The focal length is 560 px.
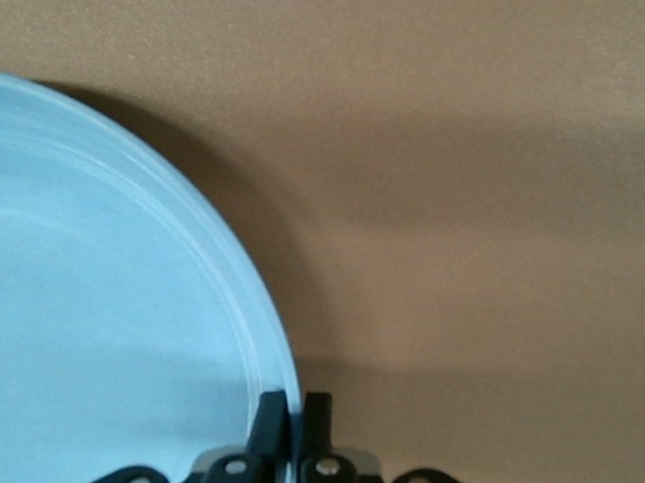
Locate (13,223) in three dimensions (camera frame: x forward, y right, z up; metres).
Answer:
(0.156, -0.087, 0.005)

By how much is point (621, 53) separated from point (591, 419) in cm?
11.0

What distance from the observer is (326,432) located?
13.7cm

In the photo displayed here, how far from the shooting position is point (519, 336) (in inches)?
6.54

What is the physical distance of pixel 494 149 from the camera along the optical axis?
153 millimetres

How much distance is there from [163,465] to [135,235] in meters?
0.07

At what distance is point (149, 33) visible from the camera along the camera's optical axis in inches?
5.87

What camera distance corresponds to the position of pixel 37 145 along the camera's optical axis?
0.477ft

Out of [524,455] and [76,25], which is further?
[524,455]

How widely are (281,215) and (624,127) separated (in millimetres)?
99

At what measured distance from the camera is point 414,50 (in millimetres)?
147

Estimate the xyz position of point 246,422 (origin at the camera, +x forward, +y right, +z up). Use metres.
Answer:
(0.162, -0.022, -0.052)

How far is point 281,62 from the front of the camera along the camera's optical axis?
149 mm

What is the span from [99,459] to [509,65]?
0.551 feet

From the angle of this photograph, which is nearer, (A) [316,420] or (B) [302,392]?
(A) [316,420]

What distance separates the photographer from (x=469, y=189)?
15.6cm

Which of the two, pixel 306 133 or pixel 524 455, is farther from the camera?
pixel 524 455

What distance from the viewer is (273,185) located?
0.518 ft

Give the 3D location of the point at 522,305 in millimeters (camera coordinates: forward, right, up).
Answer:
(164, 60, -19)

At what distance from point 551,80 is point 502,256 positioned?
0.167 ft

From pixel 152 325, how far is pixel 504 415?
11.1cm
